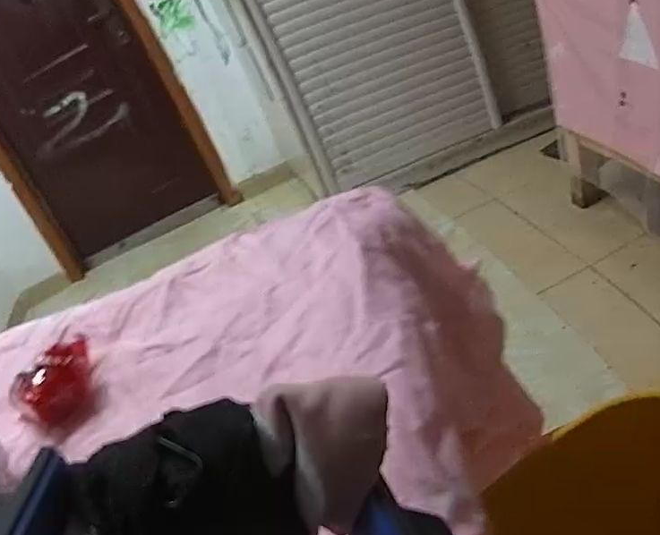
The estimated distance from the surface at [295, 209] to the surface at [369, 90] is 2.0 feet.
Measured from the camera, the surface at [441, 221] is 5.9 feet away.
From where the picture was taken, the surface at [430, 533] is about 0.3 feet away.
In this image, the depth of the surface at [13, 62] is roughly 6.6 feet.
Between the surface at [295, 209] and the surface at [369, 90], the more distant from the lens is the surface at [295, 209].
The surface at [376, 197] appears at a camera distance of 1.3 feet.
